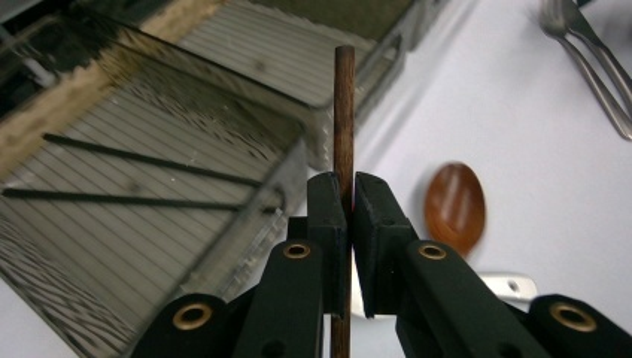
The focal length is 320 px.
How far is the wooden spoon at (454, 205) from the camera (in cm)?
21.0
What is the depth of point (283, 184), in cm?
20.0
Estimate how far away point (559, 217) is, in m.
0.235
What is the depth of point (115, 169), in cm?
27.7
